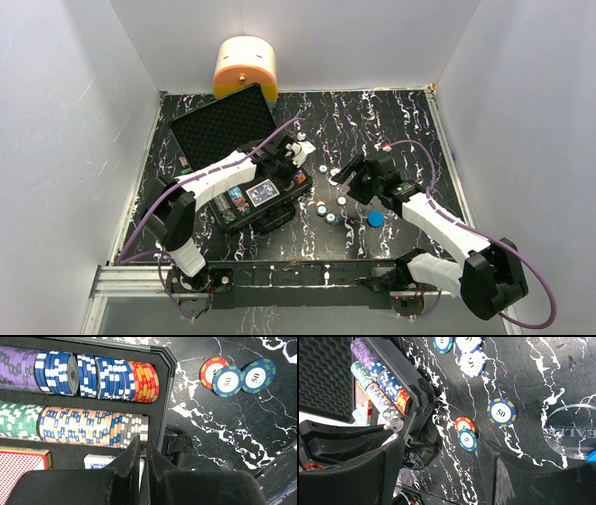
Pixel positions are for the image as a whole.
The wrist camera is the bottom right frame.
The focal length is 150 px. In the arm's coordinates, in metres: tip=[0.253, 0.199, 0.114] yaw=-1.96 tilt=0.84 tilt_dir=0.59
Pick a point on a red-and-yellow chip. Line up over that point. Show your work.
Red-and-yellow chip: at (464, 424)
Spot straight below the gripper: (488, 413)
Error right in the picture: about -0.040 m
Error up in the picture: about -0.032 m
Picture right, in the arm's axes = (cos(yaw), sin(yaw)) = (cos(-1.96), sin(-1.96)) = (-0.379, -0.925)
Picture up, in the arm's axes = (-sin(yaw), cos(yaw)) = (0.925, -0.379)
Move = error right * picture right + error up * picture up = -0.040 * (-0.379, -0.925) + (-0.032) * (0.925, -0.379) = (-0.014, 0.049) m
Target = tip + move = (0.253, 0.199) + (-0.014, 0.049) = (0.239, 0.248) m
Distance to move = sqrt((-0.014)^2 + 0.049^2) = 0.051 m
Lined up before moving (within 0.02 m)? 0.051 >= 0.02, so no
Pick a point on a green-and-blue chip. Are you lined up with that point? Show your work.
Green-and-blue chip: at (467, 440)
Spot straight below the gripper: (488, 413)
Error right in the picture: about -0.031 m
Error up in the picture: about -0.055 m
Picture right, in the arm's axes = (cos(yaw), sin(yaw)) = (cos(-1.96), sin(-1.96)) = (-0.379, -0.925)
Picture up, in the arm's axes = (-sin(yaw), cos(yaw)) = (0.925, -0.379)
Move = error right * picture right + error up * picture up = -0.031 * (-0.379, -0.925) + (-0.055) * (0.925, -0.379) = (-0.039, 0.050) m
Target = tip + move = (0.253, 0.199) + (-0.039, 0.050) = (0.214, 0.249) m
Distance to move = sqrt((-0.039)^2 + 0.050^2) = 0.063 m
Lined up (within 0.02 m)? 0.063 >= 0.02, so no
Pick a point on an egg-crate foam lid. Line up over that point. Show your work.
Egg-crate foam lid: at (323, 375)
Spot straight below the gripper: (488, 413)
Error right in the picture: about -0.417 m
Error up in the picture: about 0.023 m
Picture right, in the arm's axes = (cos(yaw), sin(yaw)) = (cos(-1.96), sin(-1.96)) = (-0.379, -0.925)
Picture up, in the arm's axes = (-sin(yaw), cos(yaw)) = (0.925, -0.379)
Move = error right * picture right + error up * picture up = -0.417 * (-0.379, -0.925) + 0.023 * (0.925, -0.379) = (0.179, 0.377) m
Target = tip + move = (0.253, 0.199) + (0.179, 0.377) = (0.432, 0.576) m
Distance to move = sqrt(0.179^2 + 0.377^2) = 0.417 m
Lined up before moving (within 0.02 m)? 0.417 >= 0.02, so no
